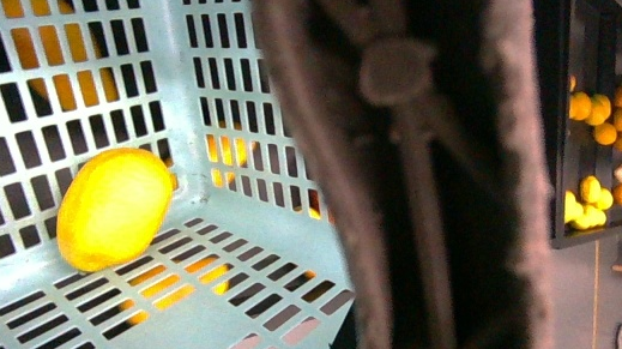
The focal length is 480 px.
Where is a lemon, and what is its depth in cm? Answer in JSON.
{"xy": [116, 200], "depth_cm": 29.0}
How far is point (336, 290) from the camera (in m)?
0.282
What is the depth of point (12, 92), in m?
0.270
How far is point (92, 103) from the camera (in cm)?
29.6
